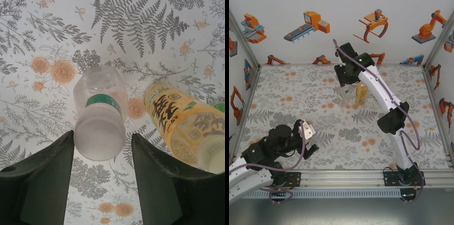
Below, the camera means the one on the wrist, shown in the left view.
How far from the white cap at pixel (100, 136) is pixel (160, 191) in centimetres?
7.2 cm.

Looking at this photo, what's the depth of the white cap at pixel (100, 136) in centimetres?
13.7 cm.

Find the real distance, not the image one, between pixel (64, 145) and pixel (151, 101). (Unit: centimetres)
18.6 cm.

i need the depth for pixel (64, 145)
(Unit: centimetres)
11.1 cm.

